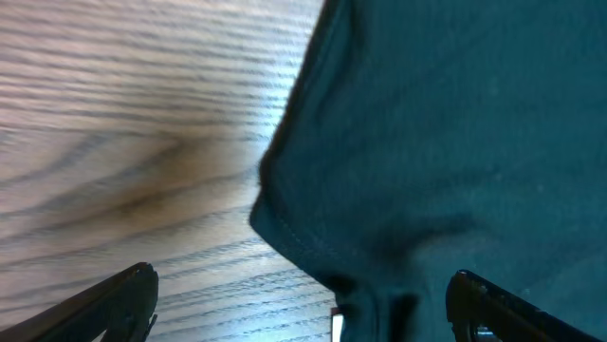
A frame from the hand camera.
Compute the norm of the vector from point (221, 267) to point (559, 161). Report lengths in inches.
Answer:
7.3 in.
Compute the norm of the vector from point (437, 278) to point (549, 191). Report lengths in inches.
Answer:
3.1 in.
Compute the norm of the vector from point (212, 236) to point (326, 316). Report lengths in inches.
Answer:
2.6 in.
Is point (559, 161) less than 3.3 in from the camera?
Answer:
No.
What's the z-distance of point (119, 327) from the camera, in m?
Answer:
0.080 m.
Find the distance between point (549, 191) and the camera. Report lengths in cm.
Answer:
16.7 cm.
